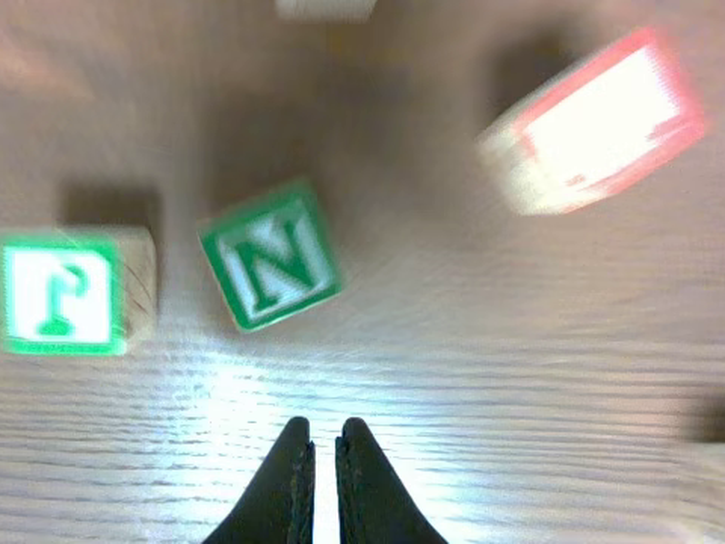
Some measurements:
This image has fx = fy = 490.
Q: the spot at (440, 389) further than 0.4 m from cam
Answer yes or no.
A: No.
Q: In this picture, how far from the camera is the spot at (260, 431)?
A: 0.157 m.
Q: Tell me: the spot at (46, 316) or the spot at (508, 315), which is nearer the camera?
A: The spot at (46, 316).
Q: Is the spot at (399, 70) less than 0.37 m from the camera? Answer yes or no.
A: Yes.
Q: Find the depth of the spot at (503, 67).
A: 0.152 m.
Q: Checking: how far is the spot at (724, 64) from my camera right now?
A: 0.159 m.
